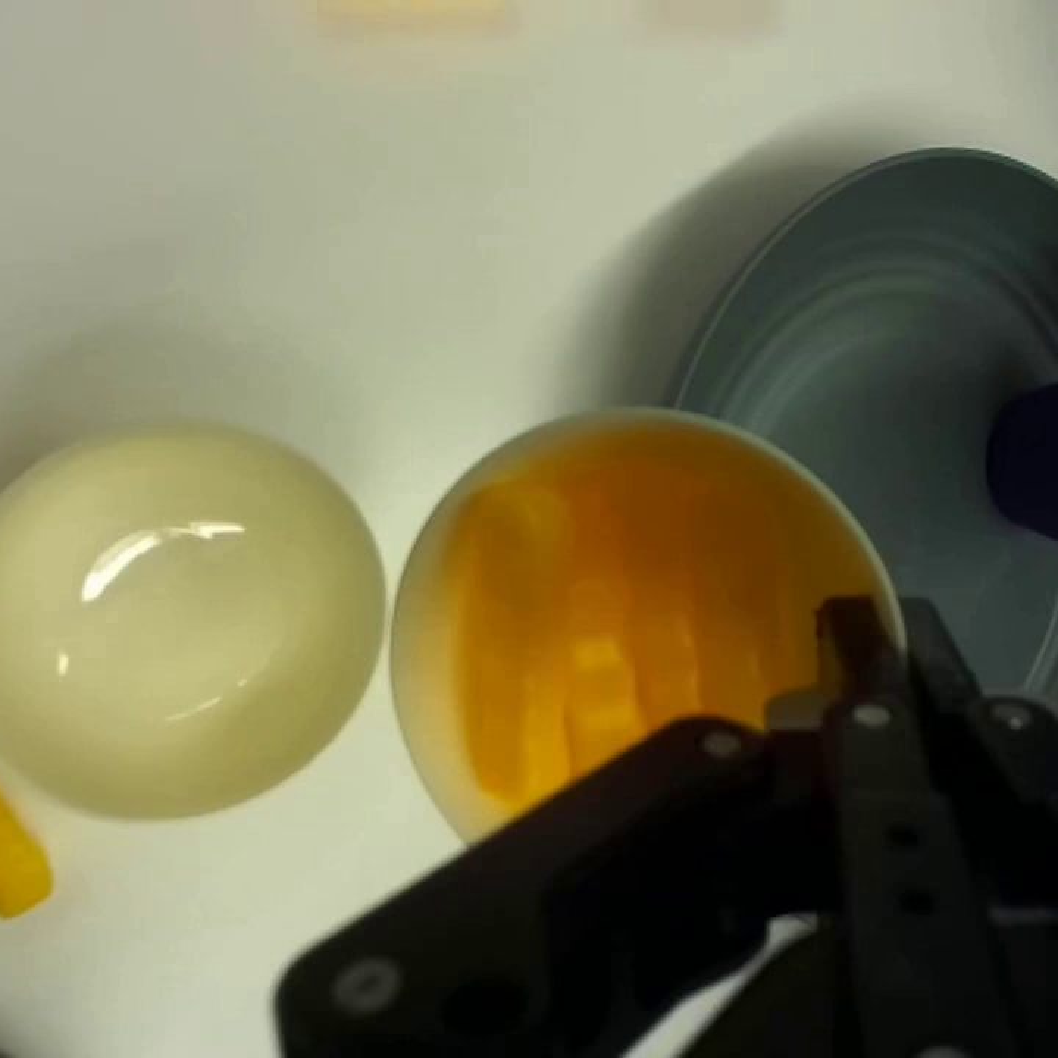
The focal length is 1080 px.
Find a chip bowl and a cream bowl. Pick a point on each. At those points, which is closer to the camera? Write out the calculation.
Chip bowl: pixel (434, 647), depth: about 17.4 cm
Cream bowl: pixel (171, 626), depth: about 23.7 cm
Compare the depths: 17.4 < 23.7
Closer: chip bowl
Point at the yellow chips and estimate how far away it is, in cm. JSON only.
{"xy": [606, 660], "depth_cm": 17.4}
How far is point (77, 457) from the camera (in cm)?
20.6
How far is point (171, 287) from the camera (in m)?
0.24
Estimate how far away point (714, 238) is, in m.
0.32
